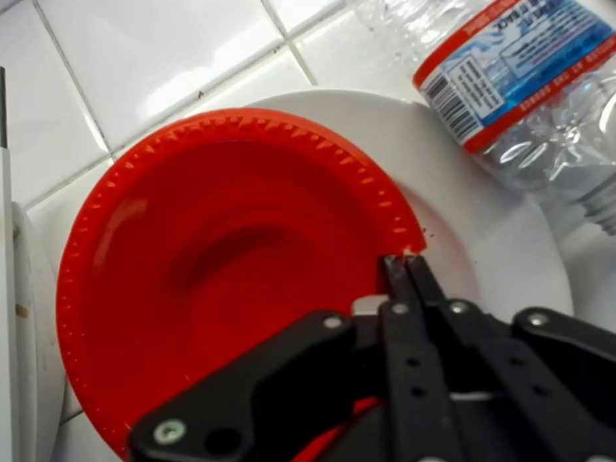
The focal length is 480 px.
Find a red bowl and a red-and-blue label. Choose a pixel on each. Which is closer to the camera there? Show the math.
Red bowl: pixel (234, 264), depth ~ 22.9 cm
Red-and-blue label: pixel (515, 65), depth ~ 17.5 cm
Depths: 17.5 < 22.9
Closer: red-and-blue label
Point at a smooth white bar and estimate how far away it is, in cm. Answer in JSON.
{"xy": [0, 303], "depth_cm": 22.0}
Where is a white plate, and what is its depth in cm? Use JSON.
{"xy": [519, 257], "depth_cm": 20.6}
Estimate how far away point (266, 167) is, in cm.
20.1
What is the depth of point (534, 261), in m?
0.20
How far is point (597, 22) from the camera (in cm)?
17.2
